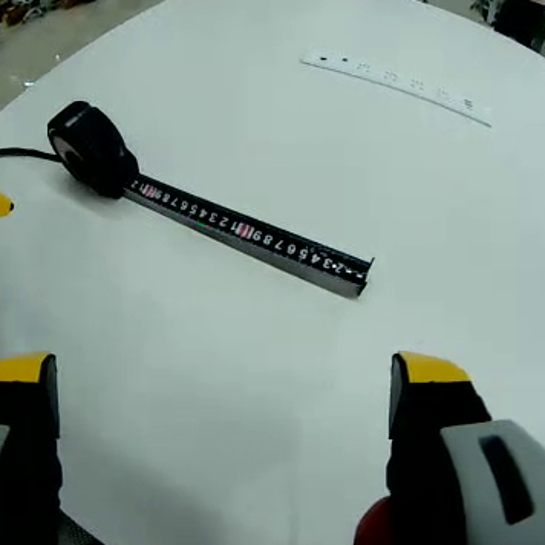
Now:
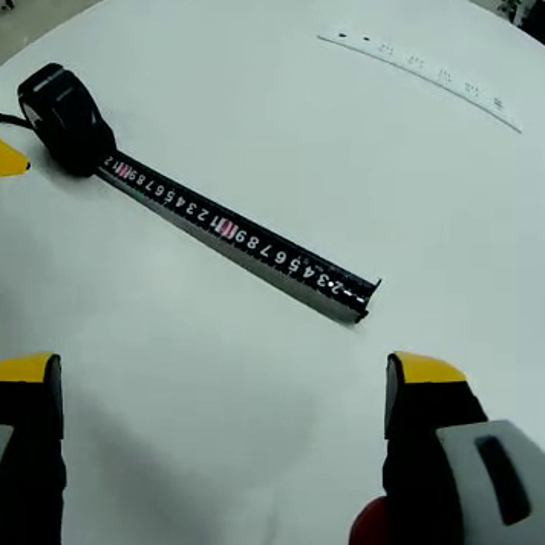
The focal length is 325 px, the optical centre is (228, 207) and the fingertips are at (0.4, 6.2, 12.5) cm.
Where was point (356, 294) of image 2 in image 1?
[355, 271]
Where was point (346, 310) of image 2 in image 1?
[349, 284]
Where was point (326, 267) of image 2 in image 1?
[329, 252]
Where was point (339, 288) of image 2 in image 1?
[341, 268]
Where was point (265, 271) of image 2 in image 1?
[280, 261]
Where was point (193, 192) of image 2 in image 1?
[213, 203]
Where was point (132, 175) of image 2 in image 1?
[158, 194]
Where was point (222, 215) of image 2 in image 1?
[240, 220]
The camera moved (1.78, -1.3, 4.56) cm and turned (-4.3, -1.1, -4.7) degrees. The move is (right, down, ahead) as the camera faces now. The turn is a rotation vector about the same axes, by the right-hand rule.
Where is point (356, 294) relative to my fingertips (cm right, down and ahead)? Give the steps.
Same point in image 1: (355, 271)
Lens distortion: noticeable, but triangulation still works here
Without the rotation = (355, 271) rotated by (4.3, 1.1, 4.7) degrees = (356, 257)
Disparity in y = 257 - 294 = -37 px
Pixels from centre = 257 - 207 = 50 px
Depth = (focal length * move down - pixels from centre * move ahead) / disparity = (325 * (-1.3) - 50 * 4.56) / (-37) = (-422.5 - 228) / (-37) = -650.5 / (-37) = 17.6 cm
Right of the camera: about 7.5 cm
Down from the camera: about 5.1 cm
Offset = (right, down, depth) - fingertips = (7.5, 5.1, 17.6) - (0.4, 6.2, 12.5) = (7.1, -1.1, 5.1) cm
Between the fingers? no
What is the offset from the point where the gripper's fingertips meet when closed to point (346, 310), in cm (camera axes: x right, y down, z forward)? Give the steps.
Same point in image 1: (349, 284)
Lens distortion: noticeable, but triangulation still works here
Without the rotation = (349, 284) rotated by (4.3, 1.1, 4.7) degrees = (348, 269)
Disparity in y = 269 - 310 = -41 px
Pixels from centre = 269 - 207 = 62 px
Depth = (focal length * move down - pixels from centre * move ahead) / disparity = (325 * (-1.3) - 62 * 4.56) / (-41) = (-422.5 - 282.72) / (-41) = -705.22 / (-41) = 17.2 cm
Right of the camera: about 6.8 cm
Down from the camera: about 5.9 cm
Offset = (right, down, depth) - fingertips = (6.8, 5.9, 17.2) - (0.4, 6.2, 12.5) = (6.4, -0.3, 4.7) cm
Between the fingers? no
